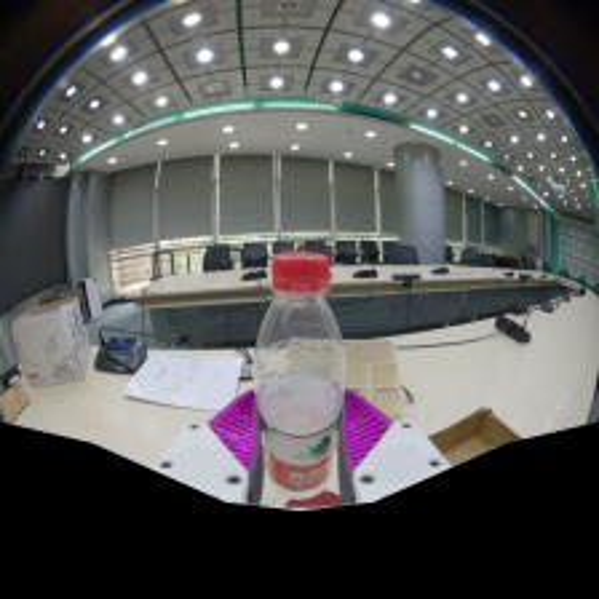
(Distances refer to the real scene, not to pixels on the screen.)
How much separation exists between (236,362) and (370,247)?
5438 mm

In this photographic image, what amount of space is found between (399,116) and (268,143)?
250.6 centimetres

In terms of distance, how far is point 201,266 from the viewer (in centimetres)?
417.8

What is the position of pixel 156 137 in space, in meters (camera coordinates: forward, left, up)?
(2.549, 2.395, 2.659)

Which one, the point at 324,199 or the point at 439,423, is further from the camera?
the point at 324,199

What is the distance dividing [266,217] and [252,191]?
2.219 feet

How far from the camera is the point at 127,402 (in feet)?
1.276

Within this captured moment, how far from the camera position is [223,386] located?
0.493m

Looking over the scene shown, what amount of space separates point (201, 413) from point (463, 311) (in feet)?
9.397

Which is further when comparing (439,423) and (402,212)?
(402,212)

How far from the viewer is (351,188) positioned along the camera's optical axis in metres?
5.257

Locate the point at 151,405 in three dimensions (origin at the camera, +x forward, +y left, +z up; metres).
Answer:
(0.403, 0.338, -0.241)

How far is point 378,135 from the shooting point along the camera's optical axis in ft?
10.510

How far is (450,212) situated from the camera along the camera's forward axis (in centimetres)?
568.8

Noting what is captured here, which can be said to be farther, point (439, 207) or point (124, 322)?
point (439, 207)

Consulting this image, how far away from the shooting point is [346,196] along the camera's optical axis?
5.276 metres

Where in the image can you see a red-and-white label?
(300, 471)

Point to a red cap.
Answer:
[300,274]

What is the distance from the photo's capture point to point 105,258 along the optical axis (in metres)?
3.566
